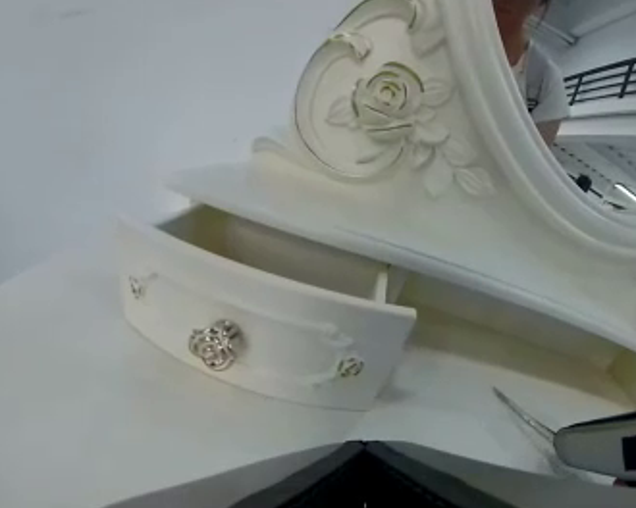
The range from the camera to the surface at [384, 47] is 24 cm.
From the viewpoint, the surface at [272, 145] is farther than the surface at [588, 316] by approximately 12 cm.
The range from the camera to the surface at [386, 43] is 24 cm.
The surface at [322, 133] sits 27 cm from the camera.
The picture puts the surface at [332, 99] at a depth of 26 cm.
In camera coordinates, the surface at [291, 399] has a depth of 15 cm.
